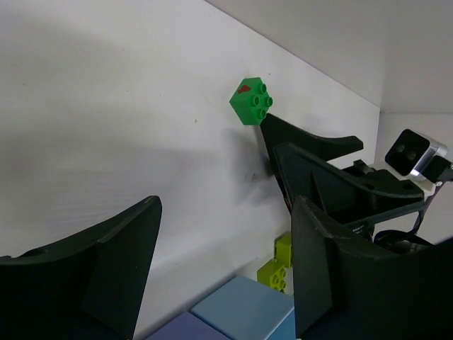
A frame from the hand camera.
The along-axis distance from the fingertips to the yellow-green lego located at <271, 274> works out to 3 centimeters.
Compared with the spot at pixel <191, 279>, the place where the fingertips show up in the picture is higher.
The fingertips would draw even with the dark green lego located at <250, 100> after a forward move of 13 centimeters.
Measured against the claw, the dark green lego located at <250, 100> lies right.
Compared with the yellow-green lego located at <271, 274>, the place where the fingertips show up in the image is higher.
